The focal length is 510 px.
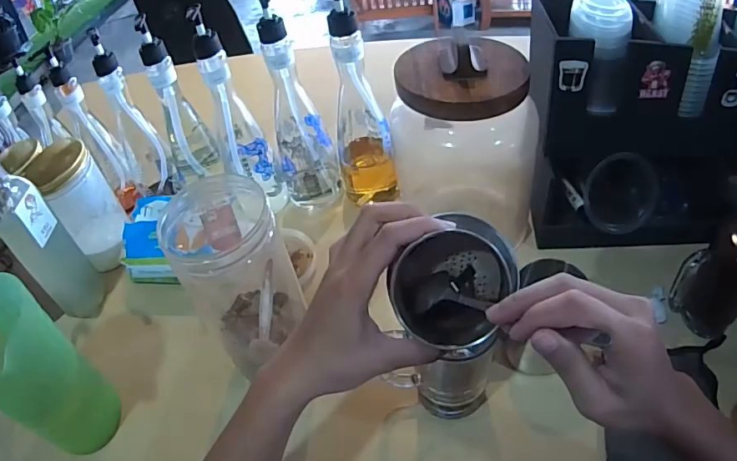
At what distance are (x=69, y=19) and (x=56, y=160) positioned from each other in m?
5.239

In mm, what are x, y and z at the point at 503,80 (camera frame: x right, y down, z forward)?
(117, -130, 421)

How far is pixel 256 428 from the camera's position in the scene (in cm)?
30.6

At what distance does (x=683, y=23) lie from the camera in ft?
1.317

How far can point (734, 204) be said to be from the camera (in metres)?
0.437

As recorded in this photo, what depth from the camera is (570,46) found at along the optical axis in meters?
0.416

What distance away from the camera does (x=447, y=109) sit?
16.54 inches

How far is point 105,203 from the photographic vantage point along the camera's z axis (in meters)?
0.571

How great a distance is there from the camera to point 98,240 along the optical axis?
57.8 cm

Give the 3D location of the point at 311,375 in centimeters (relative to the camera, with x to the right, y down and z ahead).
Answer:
(-3.5, 9.0, 30.8)

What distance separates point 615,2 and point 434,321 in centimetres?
34.6

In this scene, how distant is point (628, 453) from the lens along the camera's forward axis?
37.2 centimetres

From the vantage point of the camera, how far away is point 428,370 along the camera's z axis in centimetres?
40.4

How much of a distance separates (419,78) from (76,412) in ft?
1.488

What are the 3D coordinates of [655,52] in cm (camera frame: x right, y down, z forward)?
(26.7, -16.5, 40.2)
